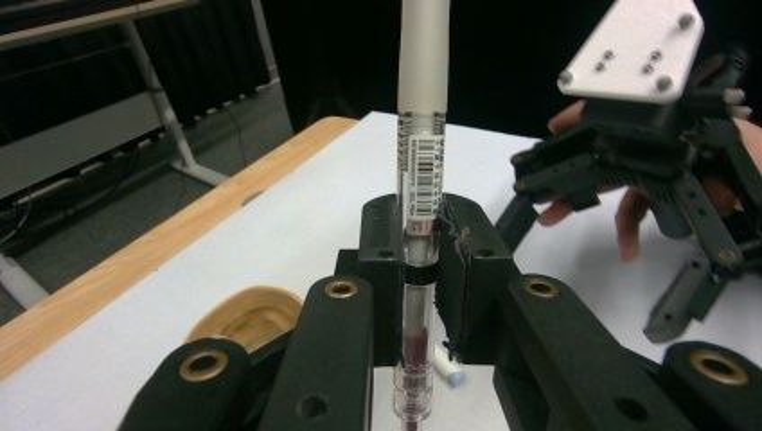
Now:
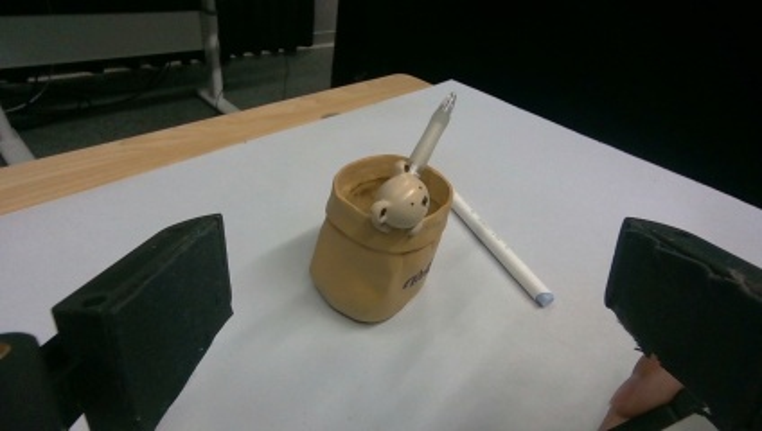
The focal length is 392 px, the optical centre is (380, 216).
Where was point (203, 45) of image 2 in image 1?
[161, 121]
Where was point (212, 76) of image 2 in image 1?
[179, 147]
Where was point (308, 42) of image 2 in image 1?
[265, 79]
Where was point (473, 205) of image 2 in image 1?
hidden
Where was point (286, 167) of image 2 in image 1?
[196, 288]
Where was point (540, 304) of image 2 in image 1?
[452, 384]
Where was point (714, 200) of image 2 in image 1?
hidden
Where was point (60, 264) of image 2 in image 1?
out of view
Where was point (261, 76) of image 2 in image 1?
[228, 128]
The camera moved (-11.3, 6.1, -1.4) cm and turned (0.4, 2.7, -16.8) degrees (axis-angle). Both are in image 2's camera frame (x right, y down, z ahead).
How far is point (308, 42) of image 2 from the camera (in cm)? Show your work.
In image 1: (265, 79)
Lens distortion: small
Corrected for the turn = (265, 79) rotated by (-0.4, -2.7, 16.8) degrees = (290, 50)
Shift in x = 290 − 308 = -18 px
Pixels from centre = 290 − 380 = -90 px
Depth = (focal length × move right − pixels from centre × move ahead) ÷ shift = (392 × (-11.3) − (-90) × (-1.4)) ÷ (-18) = (-4429.6 − 126) ÷ (-18) = -4555.6 ÷ (-18) = 253.1 cm
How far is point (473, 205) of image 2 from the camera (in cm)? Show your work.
In image 1: hidden, so can't triangulate
Depth ≈ 36.9 cm
